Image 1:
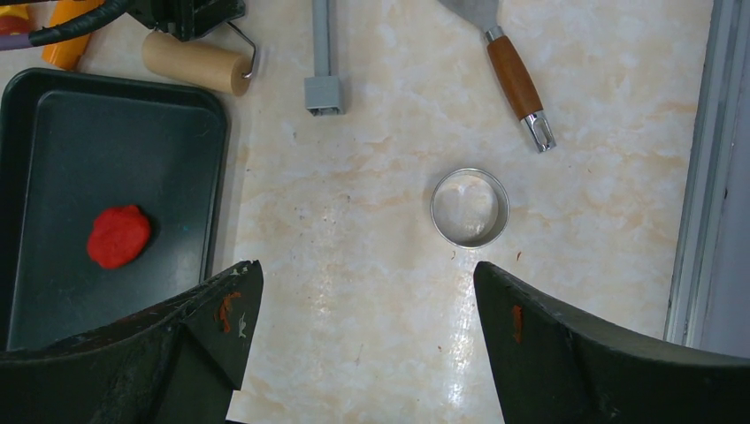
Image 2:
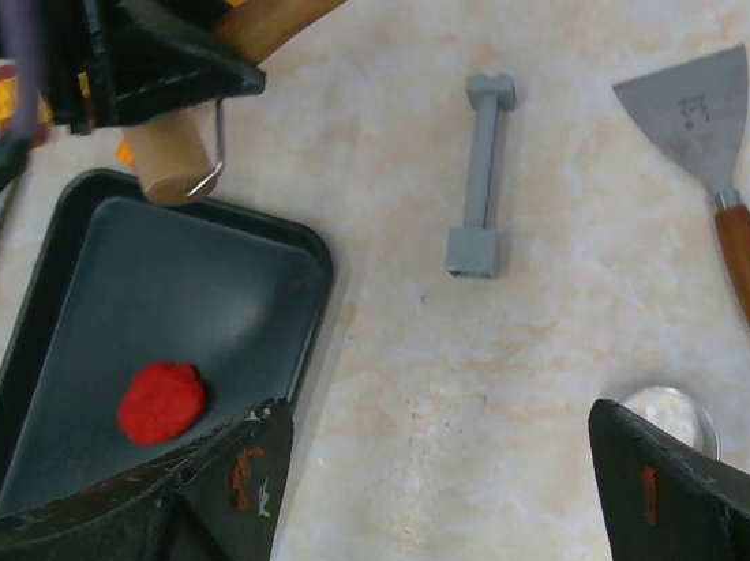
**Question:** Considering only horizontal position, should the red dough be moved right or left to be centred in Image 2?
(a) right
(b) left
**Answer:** a

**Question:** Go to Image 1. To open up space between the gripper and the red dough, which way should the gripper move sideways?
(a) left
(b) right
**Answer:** b

